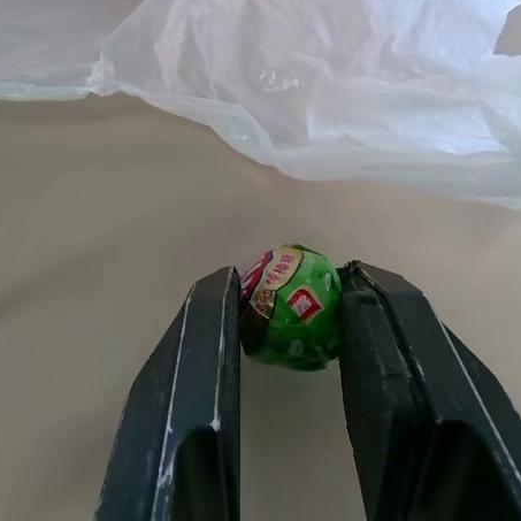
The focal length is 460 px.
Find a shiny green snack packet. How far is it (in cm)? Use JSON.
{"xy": [290, 299], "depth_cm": 8.6}
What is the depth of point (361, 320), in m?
0.075
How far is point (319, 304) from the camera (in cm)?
8.6
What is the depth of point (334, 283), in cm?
9.0
